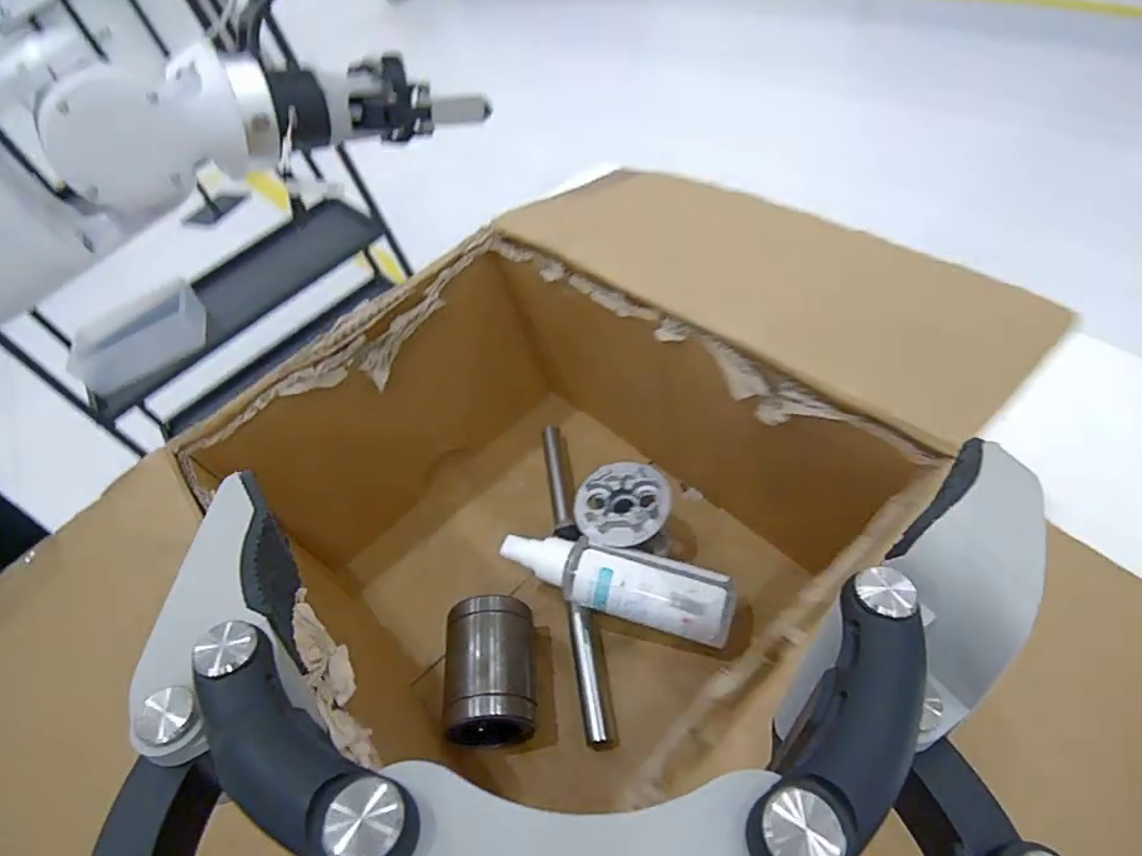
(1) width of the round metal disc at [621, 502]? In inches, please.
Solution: 2.4 inches
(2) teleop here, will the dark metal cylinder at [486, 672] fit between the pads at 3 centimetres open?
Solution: no
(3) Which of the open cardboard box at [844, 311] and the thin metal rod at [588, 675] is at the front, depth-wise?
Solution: The open cardboard box is closer to the camera.
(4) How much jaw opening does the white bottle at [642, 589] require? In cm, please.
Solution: About 3.8 centimetres across.
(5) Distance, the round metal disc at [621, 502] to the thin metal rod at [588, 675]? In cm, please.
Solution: Just about 9.8 centimetres.
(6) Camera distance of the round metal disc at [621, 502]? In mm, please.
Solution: About 367 millimetres.
